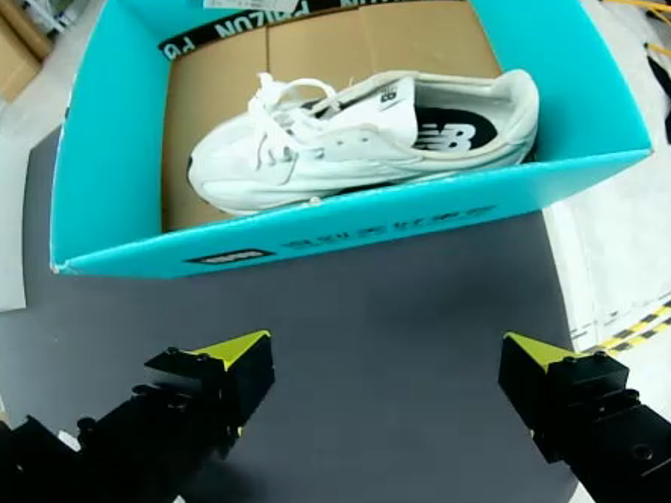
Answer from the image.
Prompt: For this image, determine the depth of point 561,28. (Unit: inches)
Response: 6.0

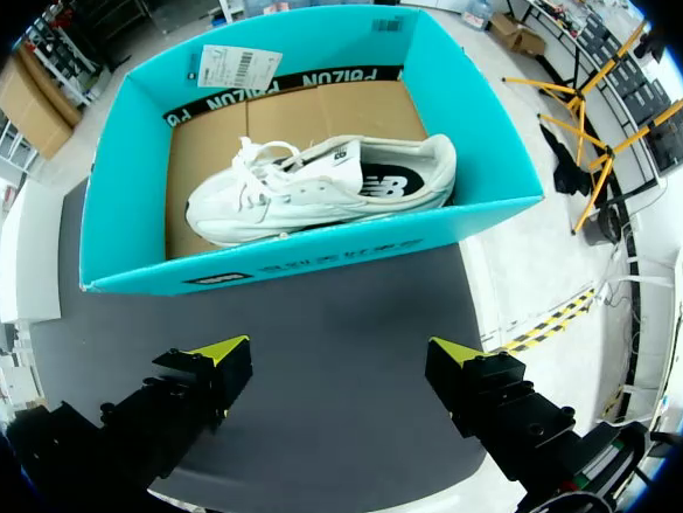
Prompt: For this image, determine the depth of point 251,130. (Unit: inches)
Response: 12.2

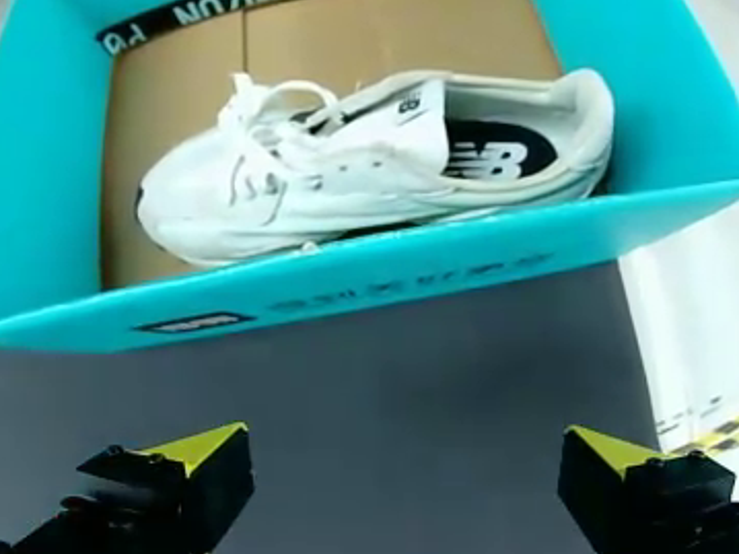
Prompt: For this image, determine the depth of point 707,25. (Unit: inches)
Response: 44.7

